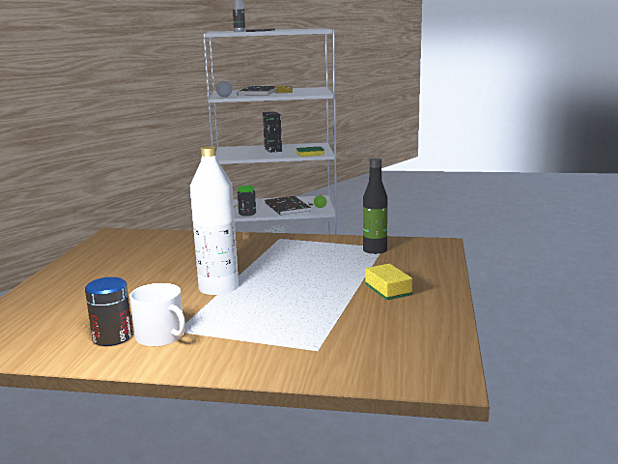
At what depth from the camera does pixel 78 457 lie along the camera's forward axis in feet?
7.181

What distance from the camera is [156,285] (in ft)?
4.153

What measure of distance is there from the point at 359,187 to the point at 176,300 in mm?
4315

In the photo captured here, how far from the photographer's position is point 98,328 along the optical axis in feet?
3.938

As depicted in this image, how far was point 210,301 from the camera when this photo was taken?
139.1 cm

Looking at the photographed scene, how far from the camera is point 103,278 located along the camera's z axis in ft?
4.045

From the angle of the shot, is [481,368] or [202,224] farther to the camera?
[202,224]

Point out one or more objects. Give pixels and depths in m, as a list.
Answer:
- can (108, 310): 1.189 m
- bottle (213, 226): 1.373 m

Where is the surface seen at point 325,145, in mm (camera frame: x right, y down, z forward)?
(78, -401, 3065)

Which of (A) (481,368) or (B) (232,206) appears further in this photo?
(B) (232,206)

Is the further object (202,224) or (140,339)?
(202,224)

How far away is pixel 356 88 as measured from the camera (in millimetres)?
5551

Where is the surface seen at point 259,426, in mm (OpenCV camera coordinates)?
(-175, 685, 2326)

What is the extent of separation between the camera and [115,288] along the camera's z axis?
118.9 centimetres

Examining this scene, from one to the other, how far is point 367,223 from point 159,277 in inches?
20.14

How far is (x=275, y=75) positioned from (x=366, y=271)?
3.591 m

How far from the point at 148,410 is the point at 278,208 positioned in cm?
103.3

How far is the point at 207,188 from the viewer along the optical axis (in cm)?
134.8
